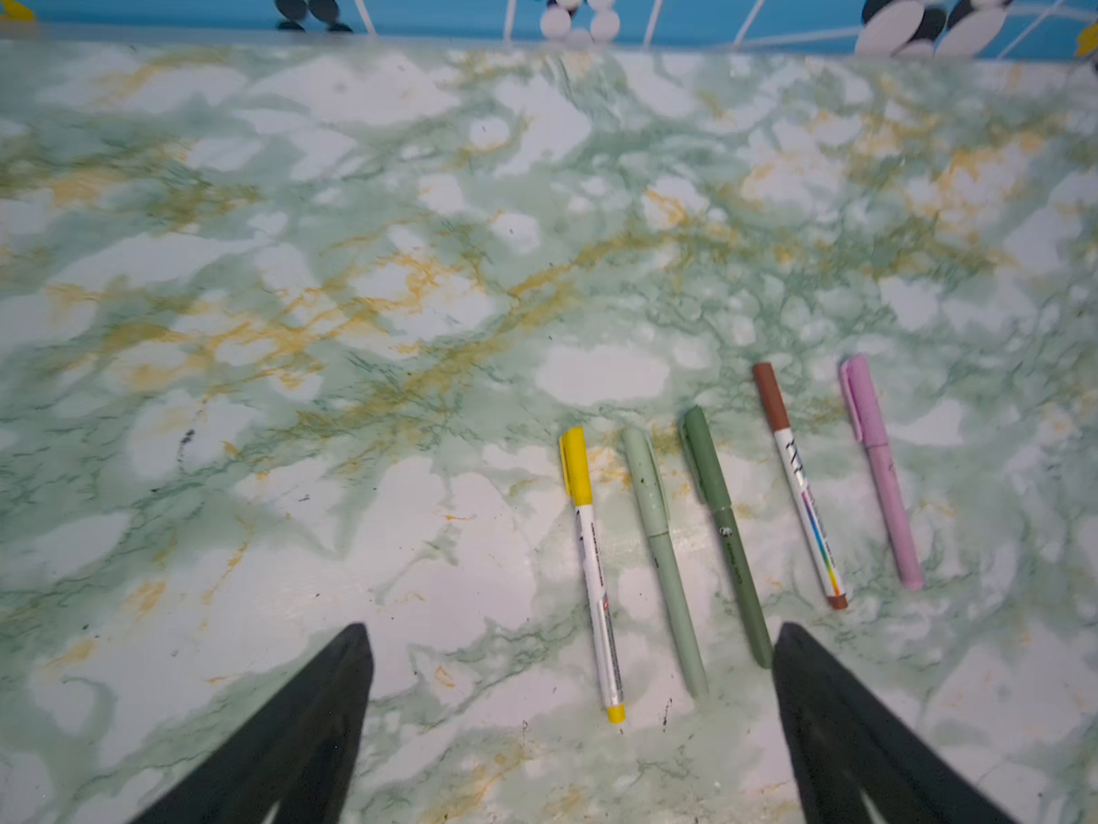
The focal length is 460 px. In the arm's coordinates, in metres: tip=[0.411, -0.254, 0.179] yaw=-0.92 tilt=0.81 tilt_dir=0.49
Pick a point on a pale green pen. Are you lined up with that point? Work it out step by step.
Pale green pen: at (666, 564)
Where the gripper would land if it went straight down: (513, 588)
Error right in the image ~ 0.082 m
Error up in the image ~ 0.010 m
Image right, in the arm's axes = (cos(yaw), sin(yaw)) = (cos(-0.92), sin(-0.92)) = (0.606, -0.796)
Image up, in the arm's axes = (-sin(yaw), cos(yaw)) = (0.796, 0.606)
Move = error right * image right + error up * image up = 0.082 * (0.606, -0.796) + 0.010 * (0.796, 0.606) = (0.058, -0.059) m
Goal = tip + move = (0.411, -0.254) + (0.058, -0.059) = (0.469, -0.313) m
Distance to move = sqrt(0.058**2 + (-0.059)**2) = 0.083 m
Lined up (within 0.02 m)? 0.083 >= 0.02, so no
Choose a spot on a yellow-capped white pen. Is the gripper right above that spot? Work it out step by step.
Yellow-capped white pen: at (597, 584)
Where the gripper would land if it went straight down: (513, 588)
Error right in the image ~ 0.044 m
Error up in the image ~ 0.002 m
Image right, in the arm's axes = (cos(yaw), sin(yaw)) = (cos(-0.92), sin(-0.92)) = (0.606, -0.796)
Image up, in the arm's axes = (-sin(yaw), cos(yaw)) = (0.796, 0.606)
Move = error right * image right + error up * image up = 0.044 * (0.606, -0.796) + 0.002 * (0.796, 0.606) = (0.028, -0.034) m
Goal = tip + move = (0.411, -0.254) + (0.028, -0.034) = (0.439, -0.288) m
Distance to move = sqrt(0.028**2 + (-0.034)**2) = 0.044 m
Lined up (within 0.02 m)? 0.044 >= 0.02, so no
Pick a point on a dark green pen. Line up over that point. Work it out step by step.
Dark green pen: at (726, 534)
Where the gripper would land if it went straight down: (513, 588)
Error right in the image ~ 0.118 m
Error up in the image ~ 0.025 m
Image right, in the arm's axes = (cos(yaw), sin(yaw)) = (cos(-0.92), sin(-0.92)) = (0.606, -0.796)
Image up, in the arm's axes = (-sin(yaw), cos(yaw)) = (0.796, 0.606)
Move = error right * image right + error up * image up = 0.118 * (0.606, -0.796) + 0.025 * (0.796, 0.606) = (0.091, -0.079) m
Goal = tip + move = (0.411, -0.254) + (0.091, -0.079) = (0.502, -0.333) m
Distance to move = sqrt(0.091**2 + (-0.079)**2) = 0.121 m
Lined up already (within 0.02 m)? 0.121 >= 0.02, so no
